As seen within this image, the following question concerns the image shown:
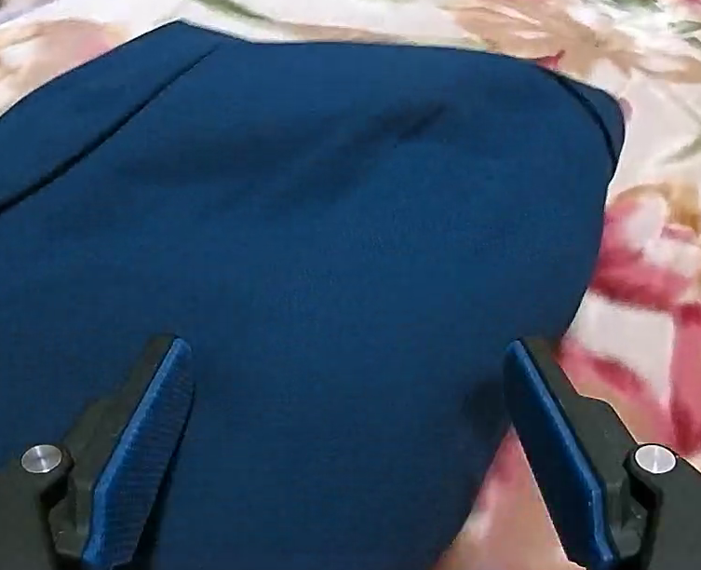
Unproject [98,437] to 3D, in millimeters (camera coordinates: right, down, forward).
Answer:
(-38, 24, 82)

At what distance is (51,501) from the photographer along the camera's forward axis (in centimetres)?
6.9

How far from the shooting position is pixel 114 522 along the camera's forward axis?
0.236ft

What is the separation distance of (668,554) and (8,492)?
8.3 cm

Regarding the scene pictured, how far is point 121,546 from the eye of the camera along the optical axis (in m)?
0.072

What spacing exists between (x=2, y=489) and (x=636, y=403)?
0.184 metres

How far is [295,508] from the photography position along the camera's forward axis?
115 mm

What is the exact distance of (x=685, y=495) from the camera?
68 millimetres

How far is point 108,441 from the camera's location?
8.1 cm

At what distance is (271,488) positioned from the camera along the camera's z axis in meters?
0.117

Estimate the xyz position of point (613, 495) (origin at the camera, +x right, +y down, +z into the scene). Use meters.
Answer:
(0.036, 0.030, 0.072)

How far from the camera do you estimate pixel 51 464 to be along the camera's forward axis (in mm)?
73
